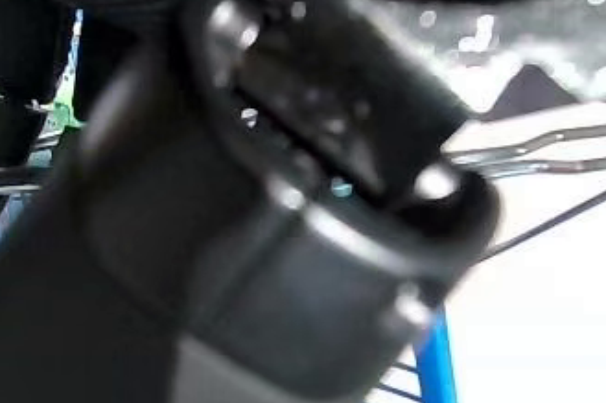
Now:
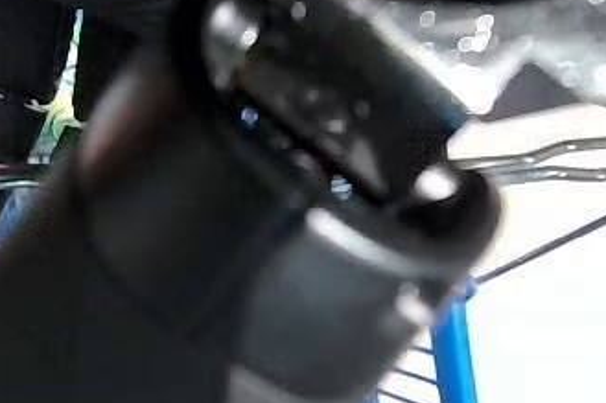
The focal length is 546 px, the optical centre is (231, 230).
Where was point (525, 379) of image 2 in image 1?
[491, 275]
